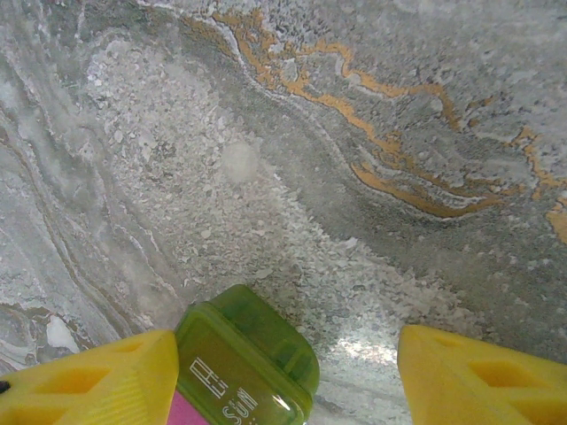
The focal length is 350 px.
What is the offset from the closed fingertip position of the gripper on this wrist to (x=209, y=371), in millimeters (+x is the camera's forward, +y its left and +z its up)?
(-1, 21, -7)

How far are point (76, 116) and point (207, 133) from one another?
0.06 m

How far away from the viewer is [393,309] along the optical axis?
0.307 feet

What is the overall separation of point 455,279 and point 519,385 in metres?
0.03

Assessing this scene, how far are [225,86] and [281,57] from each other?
0.73 inches

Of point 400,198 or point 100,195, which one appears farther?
point 100,195

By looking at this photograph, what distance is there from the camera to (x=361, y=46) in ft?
0.27

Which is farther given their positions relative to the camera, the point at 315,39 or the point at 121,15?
the point at 121,15

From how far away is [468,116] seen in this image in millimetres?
77

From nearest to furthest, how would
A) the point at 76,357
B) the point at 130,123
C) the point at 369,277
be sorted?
the point at 76,357 < the point at 369,277 < the point at 130,123

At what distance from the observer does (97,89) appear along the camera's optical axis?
0.12 metres

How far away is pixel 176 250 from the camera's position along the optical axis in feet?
0.39

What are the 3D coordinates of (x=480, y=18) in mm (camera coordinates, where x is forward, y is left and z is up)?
(72, -41, 41)

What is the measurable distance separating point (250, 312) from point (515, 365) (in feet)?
0.21

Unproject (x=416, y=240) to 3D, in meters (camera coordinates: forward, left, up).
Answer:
(0.087, -0.033, -0.007)

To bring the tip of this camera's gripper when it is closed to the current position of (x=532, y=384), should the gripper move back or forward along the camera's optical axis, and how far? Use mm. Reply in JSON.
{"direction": "back", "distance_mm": 29}

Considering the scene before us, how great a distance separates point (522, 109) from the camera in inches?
2.87

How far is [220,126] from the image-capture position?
0.334ft

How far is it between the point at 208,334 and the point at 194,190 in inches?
1.75

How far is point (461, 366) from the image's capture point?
0.223ft

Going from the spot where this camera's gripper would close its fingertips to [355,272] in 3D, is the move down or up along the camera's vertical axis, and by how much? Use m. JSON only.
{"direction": "up", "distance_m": 0.019}

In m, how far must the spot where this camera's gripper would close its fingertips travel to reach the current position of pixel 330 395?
0.03

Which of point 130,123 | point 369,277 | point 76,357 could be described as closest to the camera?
point 76,357

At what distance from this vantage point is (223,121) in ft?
0.33

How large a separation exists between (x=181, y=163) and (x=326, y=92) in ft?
0.17

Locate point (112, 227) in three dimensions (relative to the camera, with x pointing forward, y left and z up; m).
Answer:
(0.129, 0.064, -0.006)
